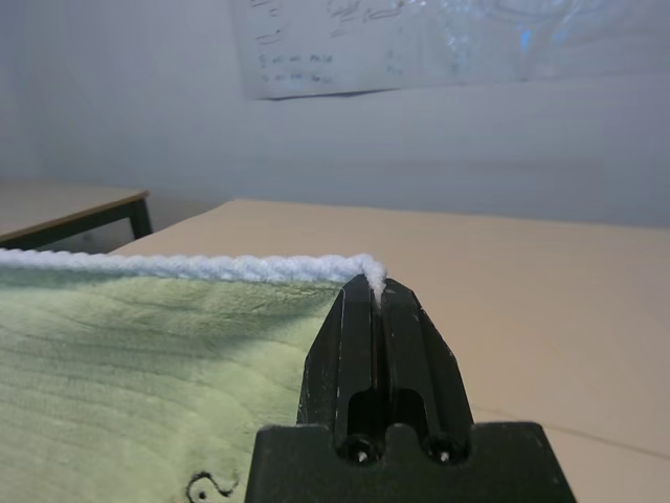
In terms of distance to the camera, between the spot at (99, 201) and the spot at (609, 282) the larger belongs to the spot at (99, 201).
The spot at (370, 143) and the spot at (536, 168) are 503 millimeters apart.
From the lens, the spot at (625, 138) is about 1035 millimeters away.
Measured point to point, the spot at (99, 201) and the spot at (625, 138) are 1482 millimeters apart.
The z-distance from the camera to the spot at (405, 135) is 1280 millimeters.
A string stretched from the spot at (496, 77) to the spot at (405, 135) would measure 299 millimeters.
